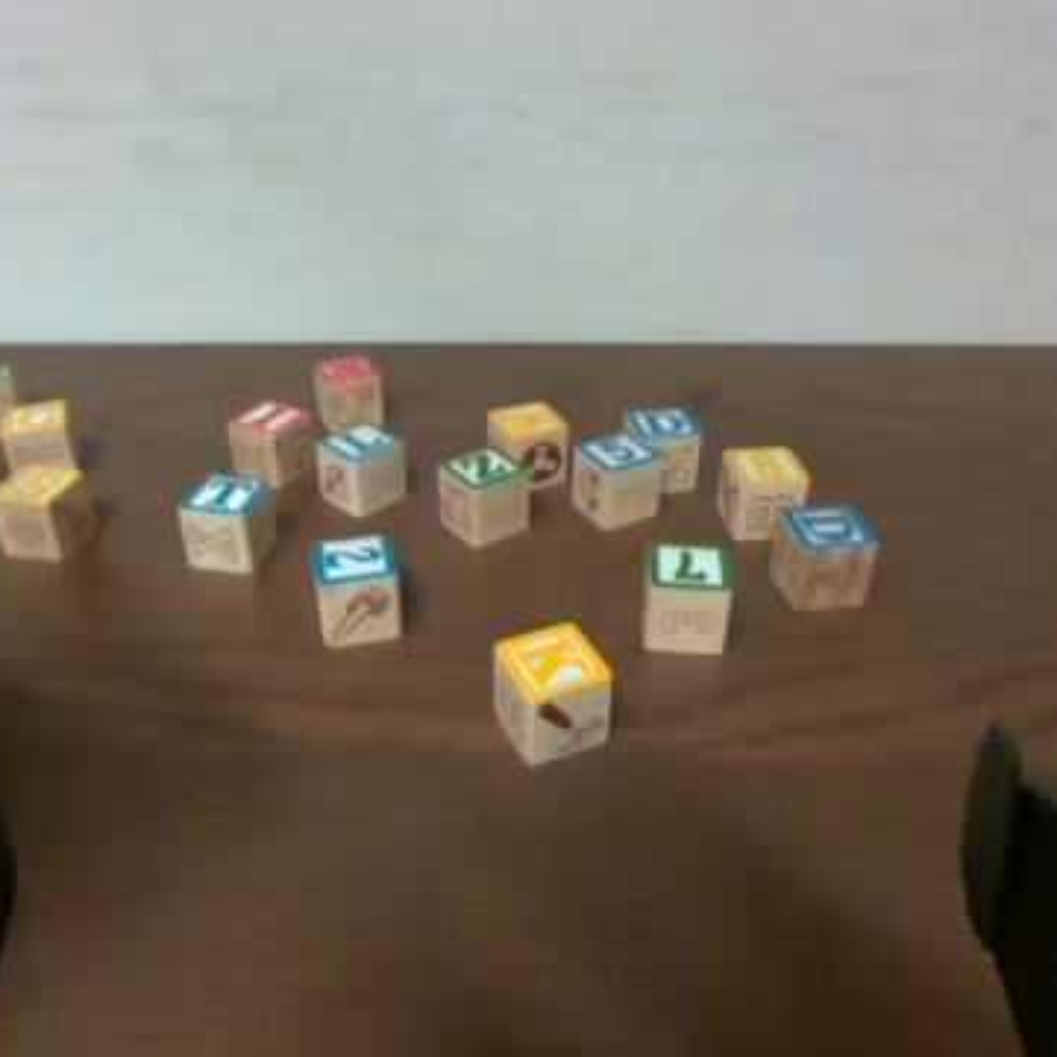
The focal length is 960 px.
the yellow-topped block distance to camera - 302 millimeters
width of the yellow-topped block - 43 millimeters
